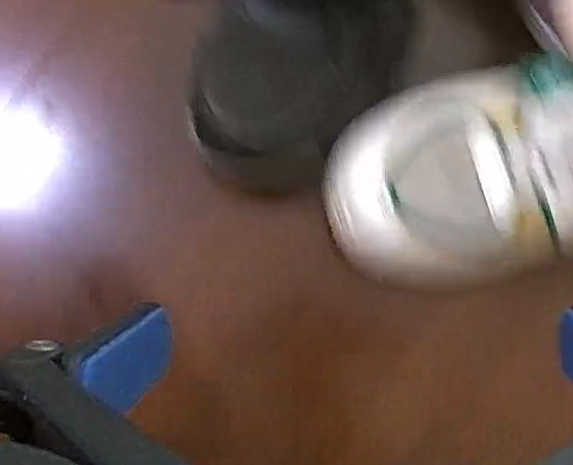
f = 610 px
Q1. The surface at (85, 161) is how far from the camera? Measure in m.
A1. Approximately 0.364 m.

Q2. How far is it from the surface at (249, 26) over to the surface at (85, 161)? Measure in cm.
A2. They're about 13.6 cm apart.

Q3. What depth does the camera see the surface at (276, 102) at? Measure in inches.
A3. 11.9 in, roughly.

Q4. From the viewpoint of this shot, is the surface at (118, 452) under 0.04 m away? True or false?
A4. False

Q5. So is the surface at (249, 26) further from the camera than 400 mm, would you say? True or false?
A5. False

